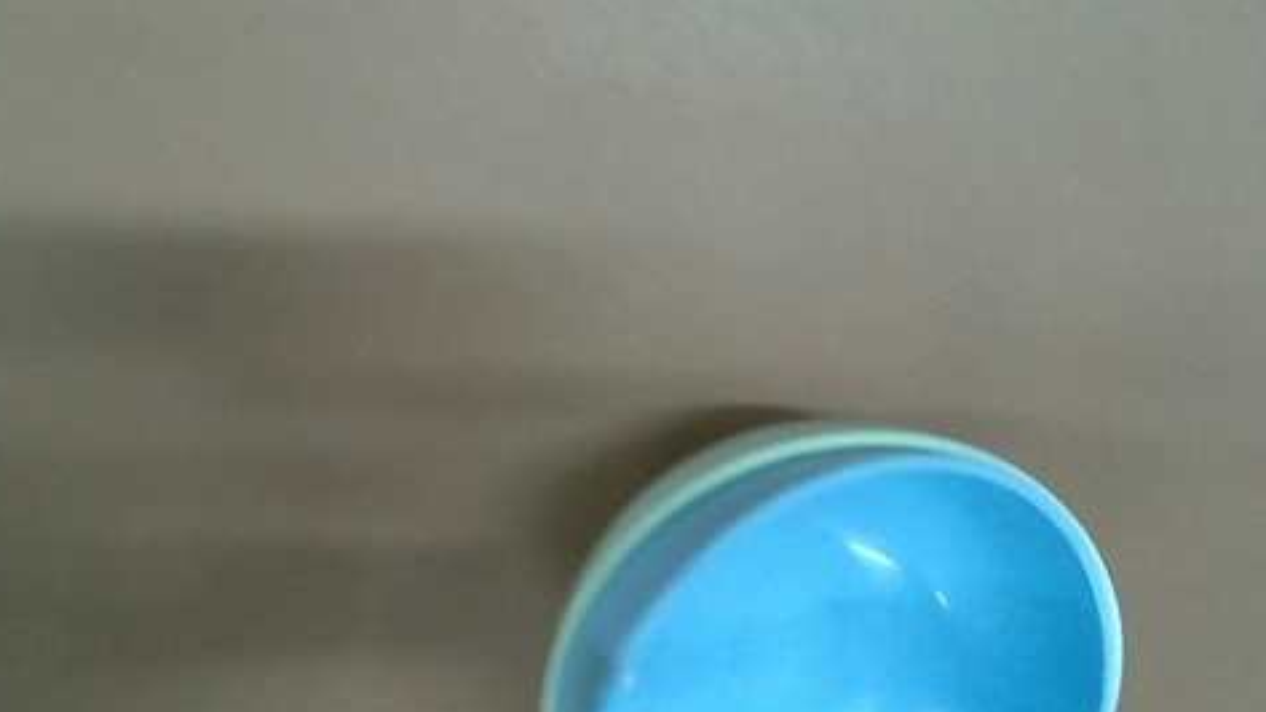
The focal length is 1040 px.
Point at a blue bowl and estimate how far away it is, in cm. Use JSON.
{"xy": [865, 619], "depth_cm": 26.4}
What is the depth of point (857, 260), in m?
0.260
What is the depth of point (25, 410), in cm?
25.1
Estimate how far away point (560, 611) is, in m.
0.280
